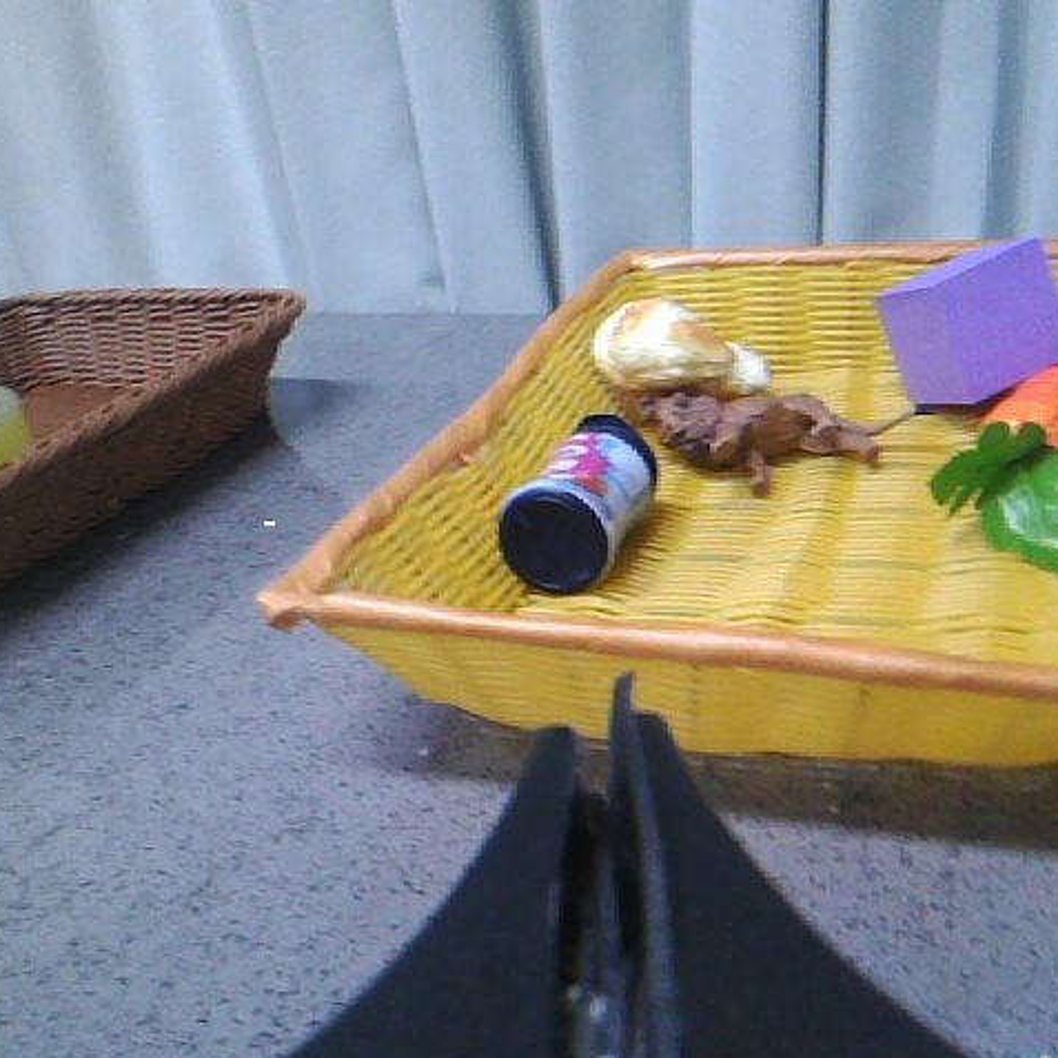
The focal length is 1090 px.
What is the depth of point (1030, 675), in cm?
27.2
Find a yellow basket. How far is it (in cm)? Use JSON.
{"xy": [812, 664], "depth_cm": 28.4}
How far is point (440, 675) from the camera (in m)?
0.34
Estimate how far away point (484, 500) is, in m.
0.46
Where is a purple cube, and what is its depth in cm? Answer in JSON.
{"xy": [977, 320], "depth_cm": 50.6}
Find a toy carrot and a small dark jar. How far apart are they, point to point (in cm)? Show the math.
Toy carrot: at (1034, 433), depth ≈ 44.0 cm
Small dark jar: at (577, 506), depth ≈ 41.7 cm
Gap across the image ≈ 18.5 cm
Depth gap = 44.0 - 41.7 = 2.3 cm
Straight-line distance = sqrt(gap across the image^2 + depth gap^2) = sqrt(18.5^2 + 2.3^2) = 18.6 cm
